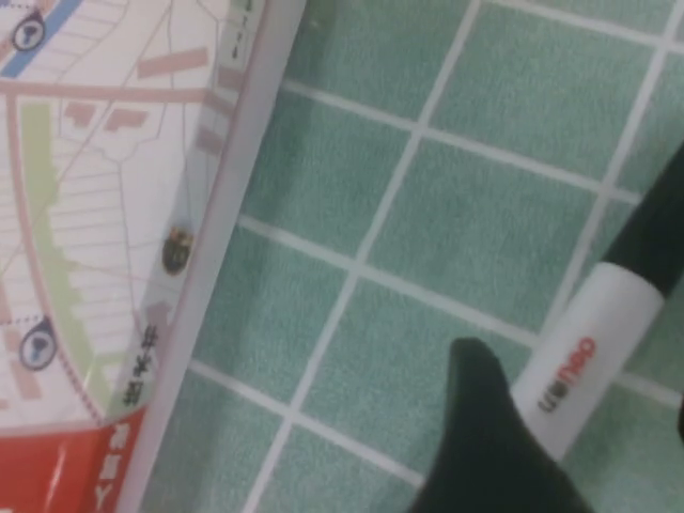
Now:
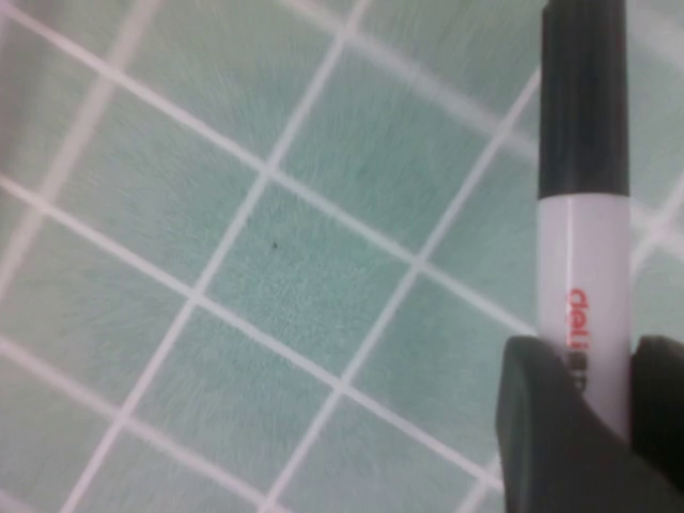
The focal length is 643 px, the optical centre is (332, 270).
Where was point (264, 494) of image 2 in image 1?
out of view
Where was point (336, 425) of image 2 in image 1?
out of view
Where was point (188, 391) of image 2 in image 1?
out of view
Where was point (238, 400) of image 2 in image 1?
out of view
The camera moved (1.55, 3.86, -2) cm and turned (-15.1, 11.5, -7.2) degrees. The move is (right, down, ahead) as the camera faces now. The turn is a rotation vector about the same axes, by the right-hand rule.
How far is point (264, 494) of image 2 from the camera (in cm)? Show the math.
Same point in image 1: out of view, so can't triangulate
Estimated depth ≈ 19.3 cm
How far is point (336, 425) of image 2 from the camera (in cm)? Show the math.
Same point in image 1: out of view, so can't triangulate
Estimated depth ≈ 19.1 cm
